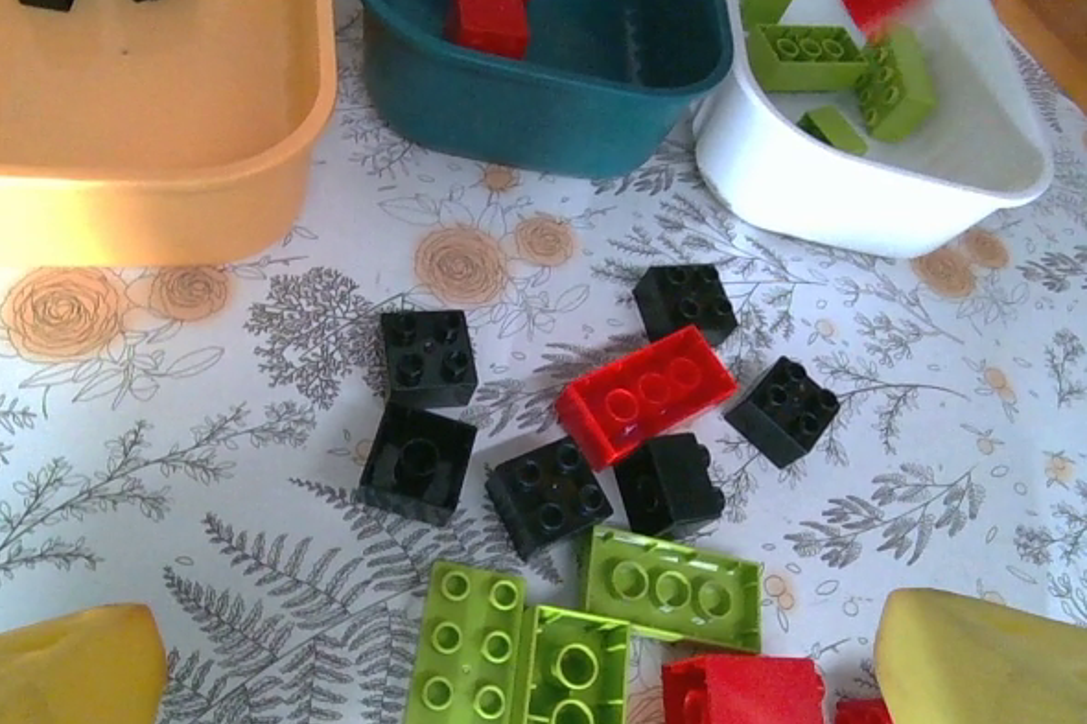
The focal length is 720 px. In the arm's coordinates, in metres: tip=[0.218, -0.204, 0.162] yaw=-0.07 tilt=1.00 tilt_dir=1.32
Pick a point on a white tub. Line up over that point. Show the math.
White tub: at (866, 196)
Where the gripper would land: (388, 721)
Offset right in the image ≈ 0.184 m
Offset up in the image ≈ 0.202 m
Image right, in the arm's axes = (cos(yaw), sin(yaw)) = (cos(-0.07), sin(-0.07)) = (0.998, -0.070)
Image up, in the arm's axes = (-sin(yaw), cos(yaw)) = (0.070, 0.998)
Move = offset right * image right + offset up * image up = 0.184 * (0.998, -0.070) + 0.202 * (0.070, 0.998) = (0.198, 0.189) m
Target = tip + move = (0.218, -0.204) + (0.198, 0.189) = (0.416, -0.015) m
Distance to move = sqrt(0.198^2 + 0.189^2) = 0.274 m
Lined up before moving (within 0.02 m)? 0.274 >= 0.02, so no
